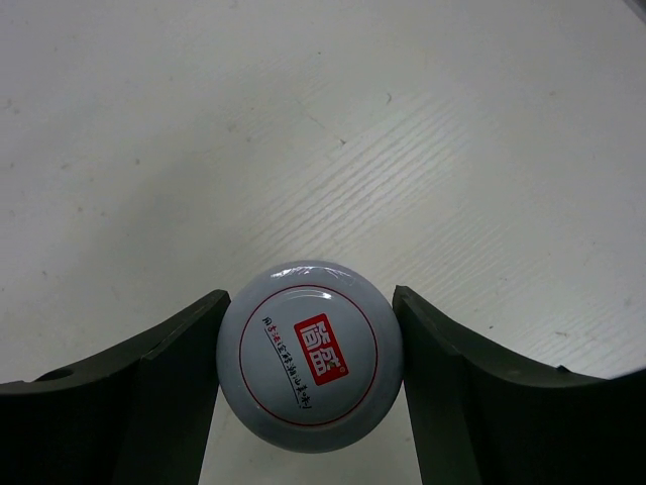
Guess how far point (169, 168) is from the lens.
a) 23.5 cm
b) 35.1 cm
a
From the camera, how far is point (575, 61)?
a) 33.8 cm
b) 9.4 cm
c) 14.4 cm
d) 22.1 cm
d
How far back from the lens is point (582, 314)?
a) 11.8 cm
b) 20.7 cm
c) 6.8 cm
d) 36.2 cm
b
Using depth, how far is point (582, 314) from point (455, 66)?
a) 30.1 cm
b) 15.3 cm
b
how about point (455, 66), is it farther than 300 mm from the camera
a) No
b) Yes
a
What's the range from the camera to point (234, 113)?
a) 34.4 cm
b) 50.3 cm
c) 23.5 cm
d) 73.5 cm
c
